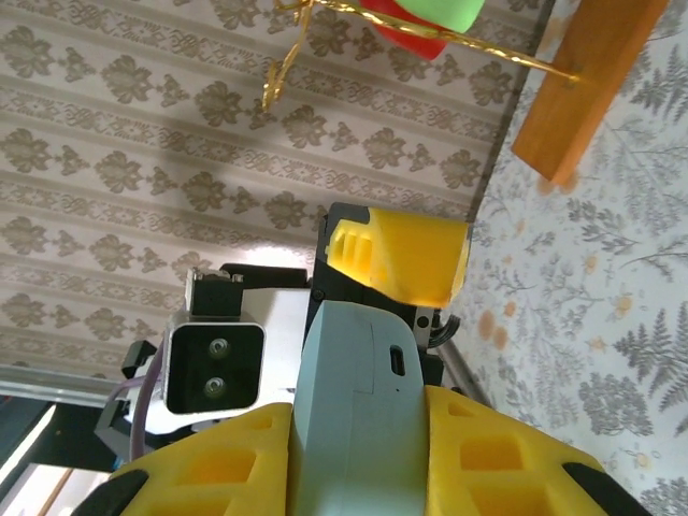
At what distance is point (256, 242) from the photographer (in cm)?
73.2

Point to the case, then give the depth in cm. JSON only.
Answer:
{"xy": [360, 375], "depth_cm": 8.4}

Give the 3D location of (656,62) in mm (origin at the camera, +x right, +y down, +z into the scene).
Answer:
(281, -177, 377)

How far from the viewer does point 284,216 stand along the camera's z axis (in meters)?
0.721

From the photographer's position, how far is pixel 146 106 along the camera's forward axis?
63.8 cm

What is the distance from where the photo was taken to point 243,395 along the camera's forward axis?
18.9 centimetres

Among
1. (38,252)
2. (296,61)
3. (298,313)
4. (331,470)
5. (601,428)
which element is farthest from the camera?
(38,252)

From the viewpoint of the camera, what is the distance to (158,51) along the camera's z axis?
0.613m

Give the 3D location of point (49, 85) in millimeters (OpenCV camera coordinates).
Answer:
(-440, -255, 615)

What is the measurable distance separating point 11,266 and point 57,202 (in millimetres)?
147

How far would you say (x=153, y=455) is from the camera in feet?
0.224

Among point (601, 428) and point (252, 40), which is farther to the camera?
point (252, 40)

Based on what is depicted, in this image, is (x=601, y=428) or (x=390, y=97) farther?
(x=390, y=97)

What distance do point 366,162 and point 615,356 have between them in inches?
18.40

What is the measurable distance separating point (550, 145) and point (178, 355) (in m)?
0.462

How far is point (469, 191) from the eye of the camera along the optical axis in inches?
28.91

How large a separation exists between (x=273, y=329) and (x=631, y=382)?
30.0cm

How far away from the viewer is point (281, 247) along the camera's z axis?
29.14 inches
